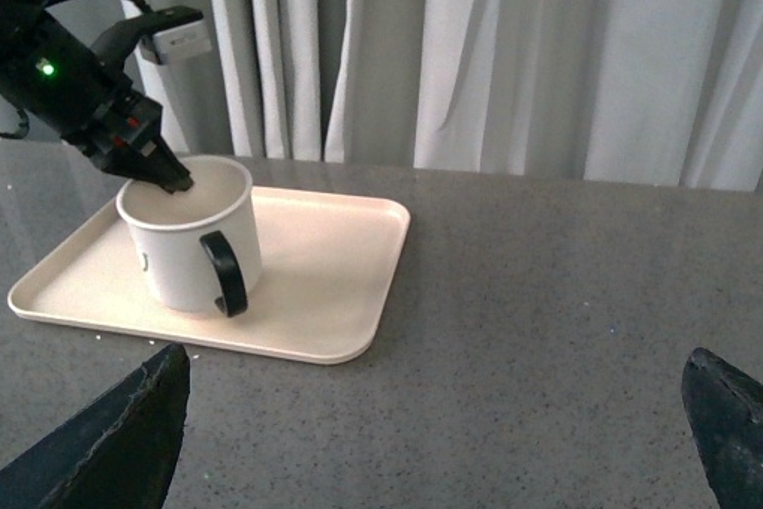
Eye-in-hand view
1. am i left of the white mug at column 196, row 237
No.
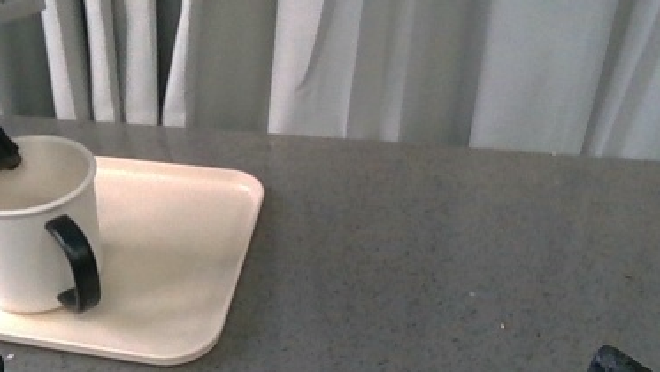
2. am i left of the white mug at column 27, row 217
No.
